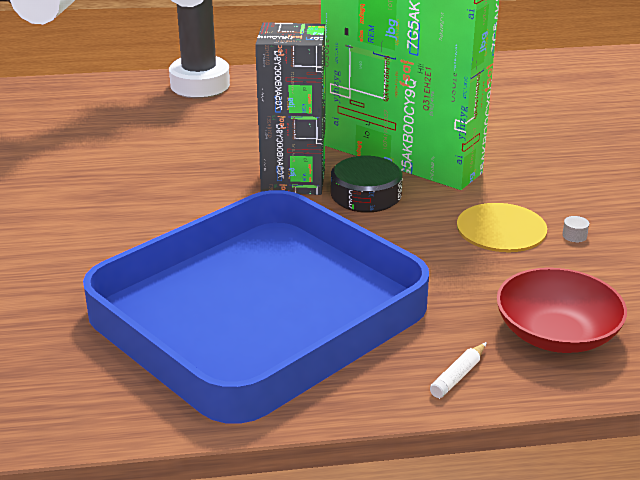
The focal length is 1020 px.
measured distance point (376,107) to the bowl seen at (561,309) (centimetres): 37
range to point (376,107) (centimetres): 125
closest to lens, the marker seen at (456,371) or the can seen at (366,184): marker
the can seen at (366,184) to the cap seen at (575,229) straight line (centimetres): 24
distance camera to point (389,382) (centimetres): 93
